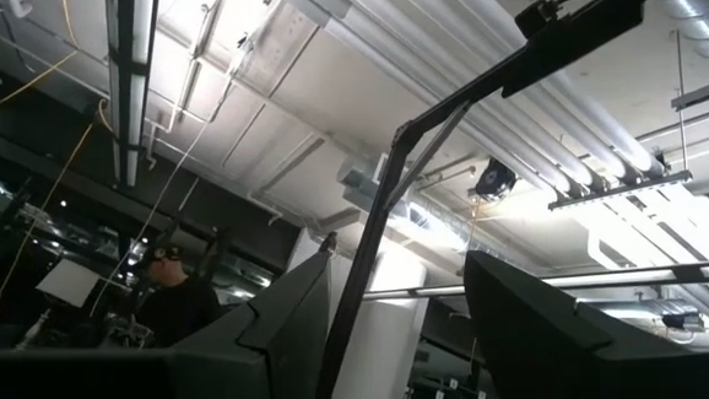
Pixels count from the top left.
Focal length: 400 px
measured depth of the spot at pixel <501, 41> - 1.40 m
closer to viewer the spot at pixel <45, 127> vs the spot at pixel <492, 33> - the spot at pixel <492, 33>
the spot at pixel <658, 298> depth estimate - 2.64 m
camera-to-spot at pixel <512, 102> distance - 1.67 m
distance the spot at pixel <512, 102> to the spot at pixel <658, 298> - 2.04 m
